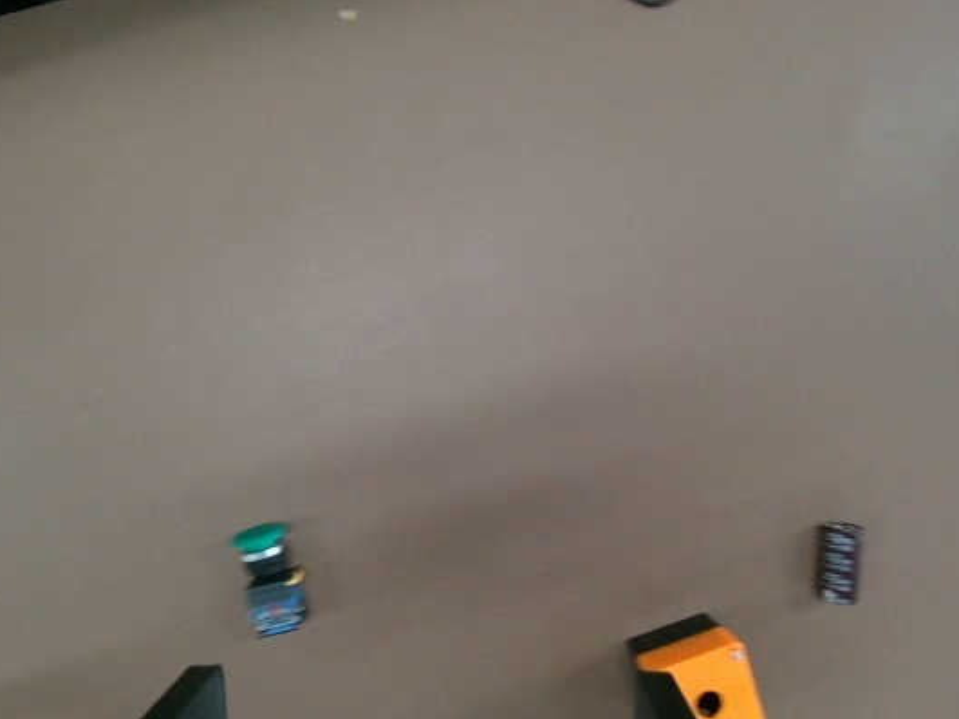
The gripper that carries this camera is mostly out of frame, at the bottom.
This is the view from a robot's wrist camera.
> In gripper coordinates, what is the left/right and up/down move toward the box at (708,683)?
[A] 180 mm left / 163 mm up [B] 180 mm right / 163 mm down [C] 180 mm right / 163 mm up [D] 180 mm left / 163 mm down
B
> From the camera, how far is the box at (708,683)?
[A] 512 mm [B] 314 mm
A
